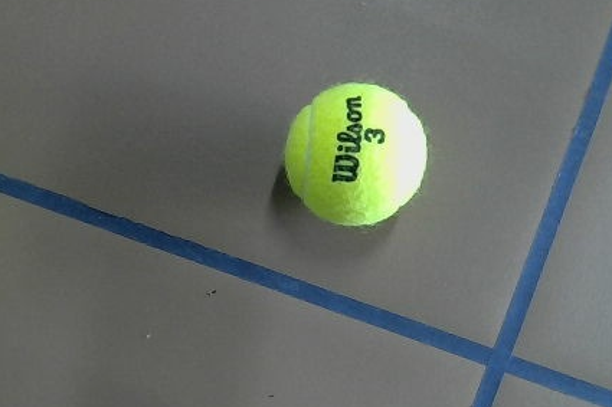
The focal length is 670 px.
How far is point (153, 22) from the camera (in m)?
0.359
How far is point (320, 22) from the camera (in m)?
0.359
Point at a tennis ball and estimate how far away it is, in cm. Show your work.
Location: (356, 151)
Edge pixels: (303, 200), (408, 107)
Size in pixels = sqrt((408 - 303)^2 + (200 - 107)^2) = 140 px
True size ≈ 6.4 cm
Depth = focal length * true size / size in pixels = 670 * 6.4 / 140 = 30.6 cm
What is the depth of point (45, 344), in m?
0.362
